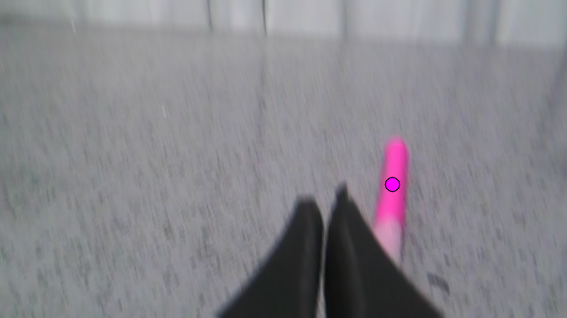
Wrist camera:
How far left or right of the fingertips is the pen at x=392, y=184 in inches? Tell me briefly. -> About 1.6 inches right, I think.
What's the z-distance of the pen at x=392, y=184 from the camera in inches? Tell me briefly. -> About 11.7 inches.
